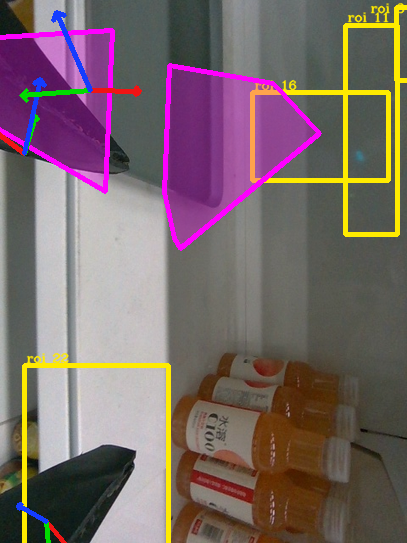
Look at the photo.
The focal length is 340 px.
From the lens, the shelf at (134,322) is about thirty-five centimetres away.
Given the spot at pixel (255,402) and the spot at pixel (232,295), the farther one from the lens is the spot at pixel (232,295).
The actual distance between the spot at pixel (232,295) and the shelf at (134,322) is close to twenty-five centimetres.
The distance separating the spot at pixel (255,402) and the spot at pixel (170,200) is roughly twenty-seven centimetres.
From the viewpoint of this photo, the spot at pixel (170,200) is forty-one centimetres away.
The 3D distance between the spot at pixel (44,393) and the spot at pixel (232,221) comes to forty centimetres.
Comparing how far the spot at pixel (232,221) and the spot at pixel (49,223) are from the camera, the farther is the spot at pixel (232,221).
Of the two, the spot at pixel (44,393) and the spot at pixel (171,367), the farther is the spot at pixel (171,367).
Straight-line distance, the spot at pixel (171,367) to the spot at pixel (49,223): twenty-three centimetres.
